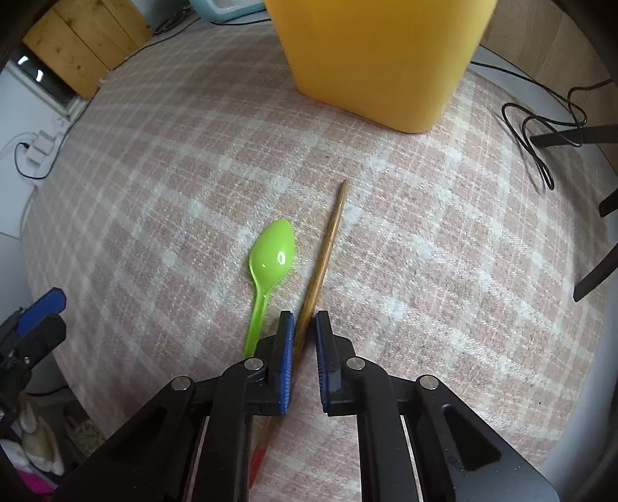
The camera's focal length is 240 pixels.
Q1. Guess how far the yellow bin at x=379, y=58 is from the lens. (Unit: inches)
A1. 3.3 in, roughly.

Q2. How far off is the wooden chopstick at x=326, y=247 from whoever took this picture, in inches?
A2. It's roughly 5.0 in from the lens.

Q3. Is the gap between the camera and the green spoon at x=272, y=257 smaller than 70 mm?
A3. No

